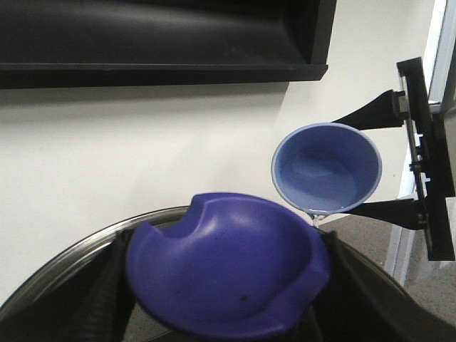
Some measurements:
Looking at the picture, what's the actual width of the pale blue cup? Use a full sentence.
From the image, the width of the pale blue cup is estimated at 8.8 centimetres.

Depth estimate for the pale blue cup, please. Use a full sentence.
From the viewpoint of this photo, the pale blue cup is 33.2 centimetres away.

